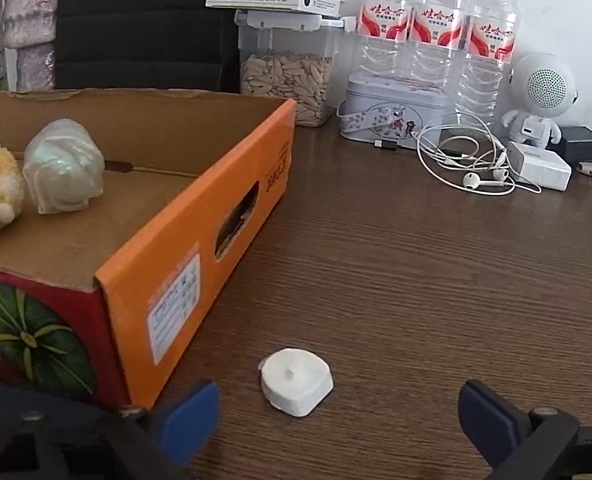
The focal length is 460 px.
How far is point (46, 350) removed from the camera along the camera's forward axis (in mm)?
136

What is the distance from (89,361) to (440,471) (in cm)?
13.0

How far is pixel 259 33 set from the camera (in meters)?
0.447

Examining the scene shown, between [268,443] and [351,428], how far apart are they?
0.033 m

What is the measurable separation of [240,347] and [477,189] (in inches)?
10.76

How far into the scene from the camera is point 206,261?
19.6 cm

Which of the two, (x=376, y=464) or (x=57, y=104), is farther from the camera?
(x=57, y=104)

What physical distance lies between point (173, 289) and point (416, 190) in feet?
0.829

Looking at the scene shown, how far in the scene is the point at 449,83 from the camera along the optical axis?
48.6cm

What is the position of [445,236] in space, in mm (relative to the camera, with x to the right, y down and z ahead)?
(102, -3, 299)

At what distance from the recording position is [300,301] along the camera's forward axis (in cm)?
23.0

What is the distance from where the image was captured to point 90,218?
28.5cm

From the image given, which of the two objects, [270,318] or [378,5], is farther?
[378,5]

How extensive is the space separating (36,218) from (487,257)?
1.005 feet

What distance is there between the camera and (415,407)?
0.174 metres

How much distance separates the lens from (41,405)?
12.6cm

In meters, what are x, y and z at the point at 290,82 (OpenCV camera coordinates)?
(-0.008, -0.167, 0.463)

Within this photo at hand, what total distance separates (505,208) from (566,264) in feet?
0.272

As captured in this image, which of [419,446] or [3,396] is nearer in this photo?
[3,396]

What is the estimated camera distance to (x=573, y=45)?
0.456 metres

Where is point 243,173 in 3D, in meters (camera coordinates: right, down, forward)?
(-0.025, -0.032, 0.217)

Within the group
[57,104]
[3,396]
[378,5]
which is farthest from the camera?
[378,5]

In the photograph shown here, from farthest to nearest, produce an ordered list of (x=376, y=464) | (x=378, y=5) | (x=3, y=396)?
(x=378, y=5), (x=376, y=464), (x=3, y=396)
